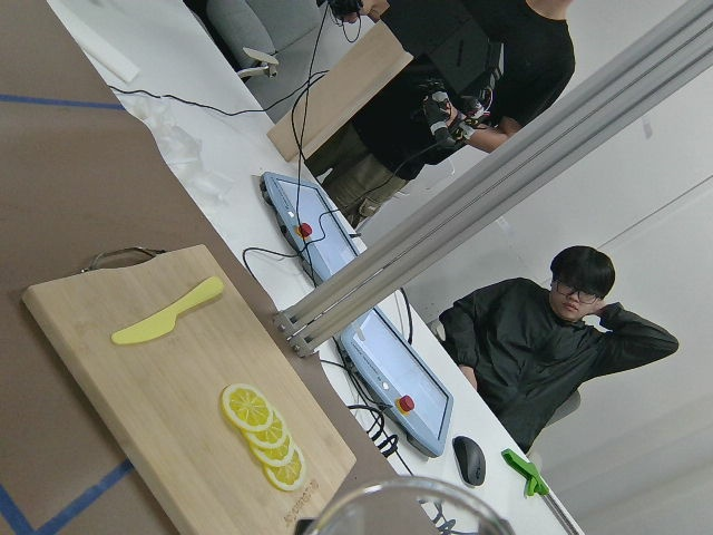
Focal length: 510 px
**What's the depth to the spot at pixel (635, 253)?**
2.29 m

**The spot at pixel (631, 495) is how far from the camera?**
2.24 m

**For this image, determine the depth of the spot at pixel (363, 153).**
1.63 m

